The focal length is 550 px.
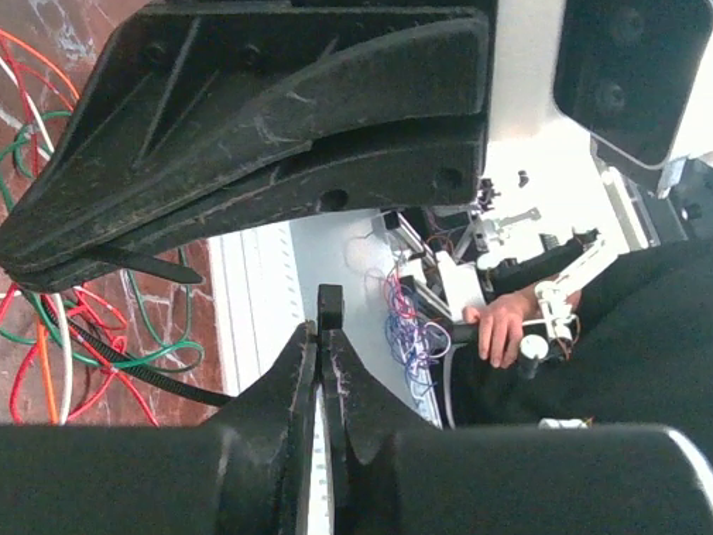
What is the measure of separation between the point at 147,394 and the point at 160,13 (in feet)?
0.62

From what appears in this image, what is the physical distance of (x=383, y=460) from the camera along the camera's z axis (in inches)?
1.37

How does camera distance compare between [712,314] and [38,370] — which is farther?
[712,314]

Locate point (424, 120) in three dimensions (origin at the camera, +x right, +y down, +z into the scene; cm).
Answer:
(1.8, -3.9, 14.8)

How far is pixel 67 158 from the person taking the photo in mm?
133

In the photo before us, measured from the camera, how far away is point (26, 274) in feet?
0.39

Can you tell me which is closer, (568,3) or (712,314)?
(568,3)

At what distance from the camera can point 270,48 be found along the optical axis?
0.15 meters

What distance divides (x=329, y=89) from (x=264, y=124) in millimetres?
17

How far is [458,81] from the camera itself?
132mm

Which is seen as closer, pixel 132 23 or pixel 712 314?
pixel 132 23

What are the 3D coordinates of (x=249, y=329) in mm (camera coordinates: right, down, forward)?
(-76, 44, 384)

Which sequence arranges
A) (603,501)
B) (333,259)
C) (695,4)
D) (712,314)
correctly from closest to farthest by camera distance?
1. (603,501)
2. (695,4)
3. (333,259)
4. (712,314)

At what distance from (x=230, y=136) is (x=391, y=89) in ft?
0.13

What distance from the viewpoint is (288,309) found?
0.45 m

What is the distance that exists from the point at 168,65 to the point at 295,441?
0.414 ft

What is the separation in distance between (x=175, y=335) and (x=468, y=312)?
0.83 metres

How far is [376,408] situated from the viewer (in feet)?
0.29

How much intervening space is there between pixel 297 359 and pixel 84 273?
0.06 metres

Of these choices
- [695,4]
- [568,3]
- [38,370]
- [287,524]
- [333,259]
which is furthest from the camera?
[333,259]

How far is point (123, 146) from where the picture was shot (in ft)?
0.45

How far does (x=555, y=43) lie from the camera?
0.489 feet

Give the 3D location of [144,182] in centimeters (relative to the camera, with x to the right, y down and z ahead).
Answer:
(-4.8, -1.9, 12.3)
